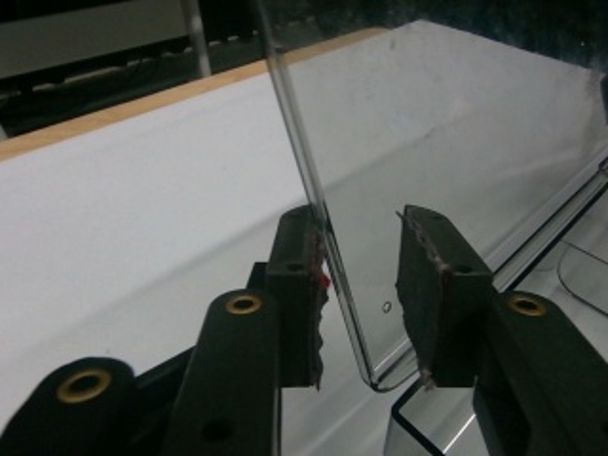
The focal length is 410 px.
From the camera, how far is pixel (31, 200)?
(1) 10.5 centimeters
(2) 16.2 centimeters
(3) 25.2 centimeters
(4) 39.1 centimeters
(3)
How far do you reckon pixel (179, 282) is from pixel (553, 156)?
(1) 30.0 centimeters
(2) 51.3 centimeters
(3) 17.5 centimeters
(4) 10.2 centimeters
(3)
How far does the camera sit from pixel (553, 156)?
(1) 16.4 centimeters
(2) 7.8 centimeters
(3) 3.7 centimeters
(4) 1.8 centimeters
(1)
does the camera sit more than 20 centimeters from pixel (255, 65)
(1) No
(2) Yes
(2)
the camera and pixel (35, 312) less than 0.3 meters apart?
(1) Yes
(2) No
(1)
